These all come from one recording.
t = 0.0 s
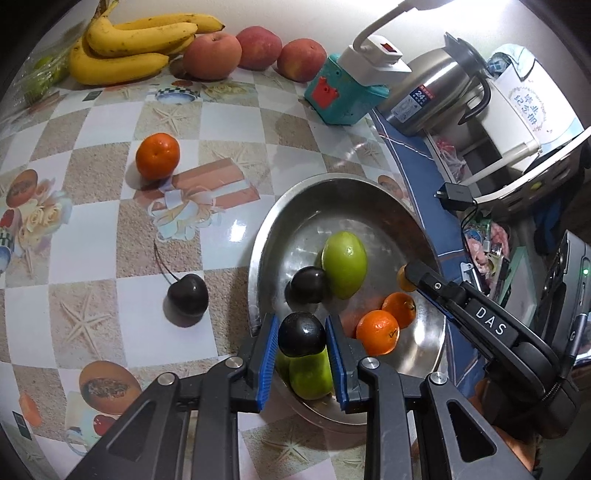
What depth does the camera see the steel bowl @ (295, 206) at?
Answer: It's about 17.3 centimeters away.
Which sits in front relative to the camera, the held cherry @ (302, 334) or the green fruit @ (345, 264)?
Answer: the held cherry
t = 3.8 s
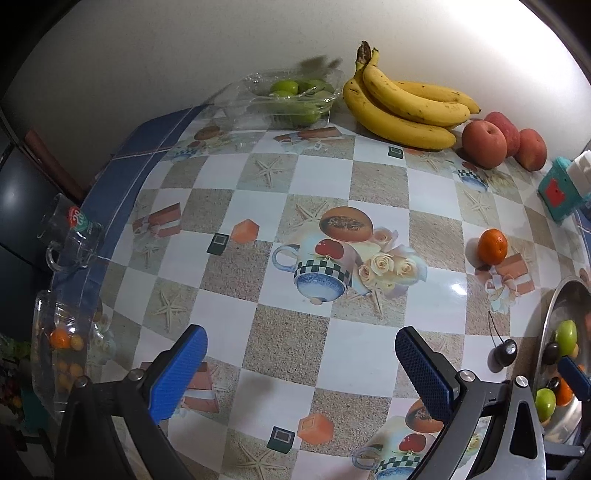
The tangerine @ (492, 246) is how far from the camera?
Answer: 16.4 centimeters or so.
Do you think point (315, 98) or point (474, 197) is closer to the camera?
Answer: point (474, 197)
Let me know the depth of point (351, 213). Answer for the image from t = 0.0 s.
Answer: It's about 22.8 centimeters away.
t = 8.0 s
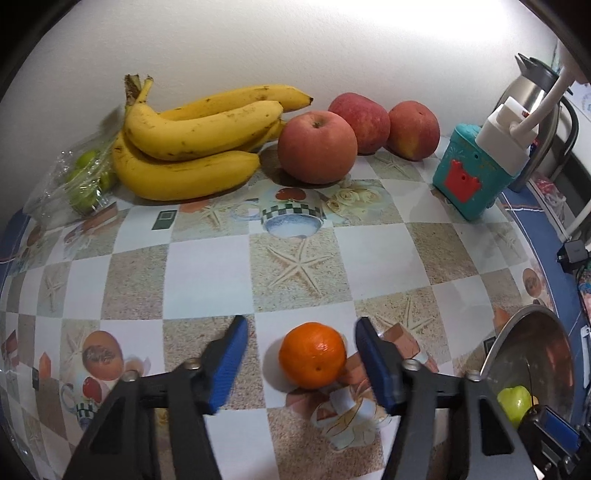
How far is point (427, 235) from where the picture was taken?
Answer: Roughly 18.4 centimeters from the viewpoint.
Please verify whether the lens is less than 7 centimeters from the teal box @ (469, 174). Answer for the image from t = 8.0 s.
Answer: no
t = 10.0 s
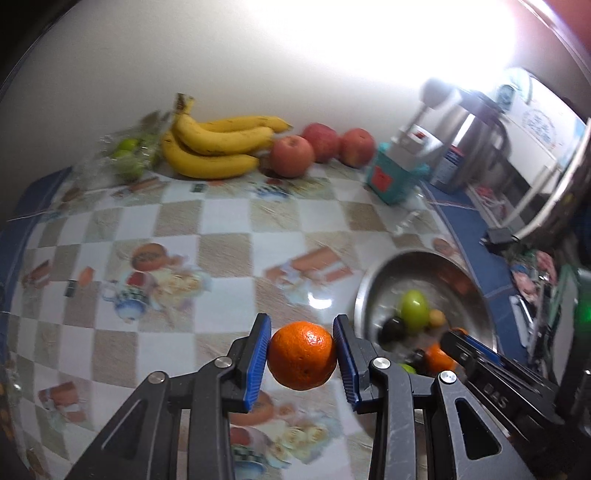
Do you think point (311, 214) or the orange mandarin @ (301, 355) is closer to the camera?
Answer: That would be the orange mandarin @ (301, 355).
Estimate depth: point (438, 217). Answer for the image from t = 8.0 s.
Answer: 19.8 centimeters, roughly.
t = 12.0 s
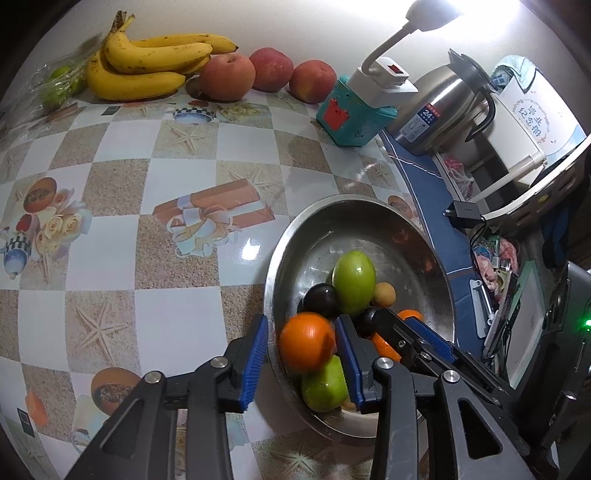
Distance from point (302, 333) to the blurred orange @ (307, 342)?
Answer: They're about 0.6 centimeters apart.
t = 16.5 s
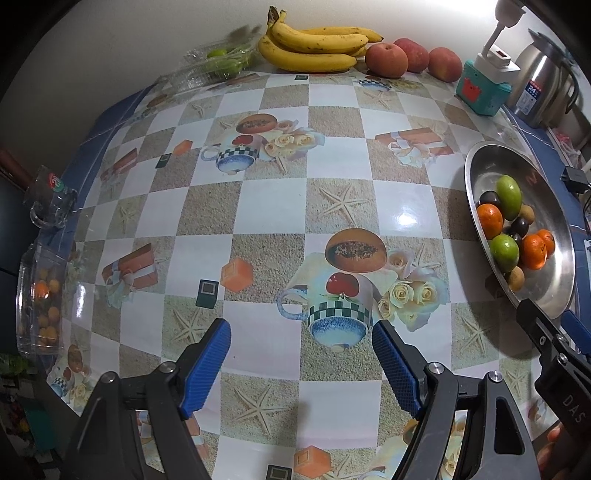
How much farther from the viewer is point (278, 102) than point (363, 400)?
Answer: That's about 10.5 centimeters.
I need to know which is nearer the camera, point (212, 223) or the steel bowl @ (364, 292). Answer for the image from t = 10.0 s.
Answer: The steel bowl @ (364, 292) is in front.
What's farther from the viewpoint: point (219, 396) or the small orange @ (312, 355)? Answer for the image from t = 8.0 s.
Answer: The small orange @ (312, 355) lies farther out.
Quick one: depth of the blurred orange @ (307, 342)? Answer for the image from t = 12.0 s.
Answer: It's about 13.1 centimeters away.
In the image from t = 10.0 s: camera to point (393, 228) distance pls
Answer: Maybe 33.7 centimeters.
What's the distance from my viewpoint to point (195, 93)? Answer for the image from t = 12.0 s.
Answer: Roughly 21.9 centimeters from the viewpoint.
